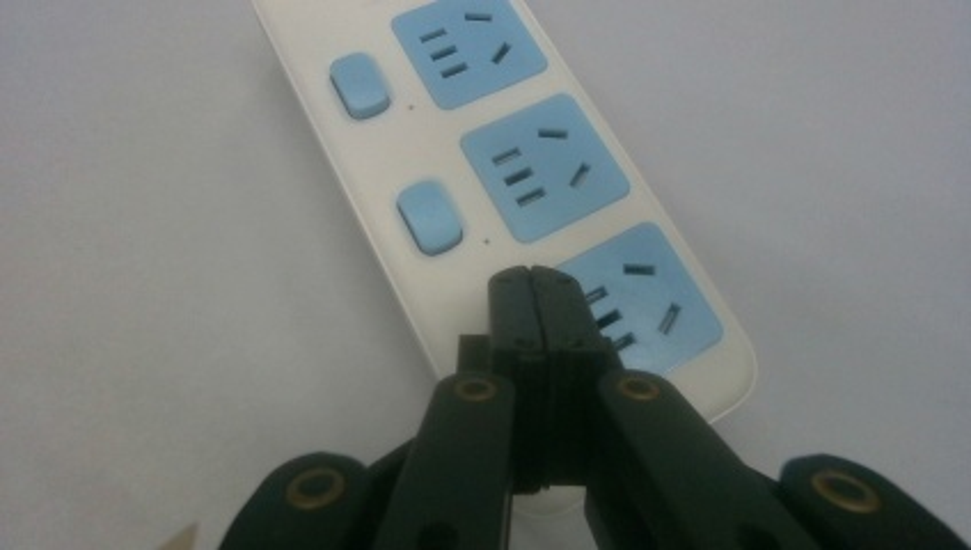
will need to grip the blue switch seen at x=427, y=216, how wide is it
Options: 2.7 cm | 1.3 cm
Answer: 1.3 cm
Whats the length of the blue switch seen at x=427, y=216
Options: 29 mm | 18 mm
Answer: 18 mm
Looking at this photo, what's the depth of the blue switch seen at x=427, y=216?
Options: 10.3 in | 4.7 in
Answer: 4.7 in
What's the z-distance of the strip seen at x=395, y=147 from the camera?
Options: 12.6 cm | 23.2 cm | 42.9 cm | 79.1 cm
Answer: 12.6 cm
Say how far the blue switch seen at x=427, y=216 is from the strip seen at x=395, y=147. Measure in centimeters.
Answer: 2.1 cm
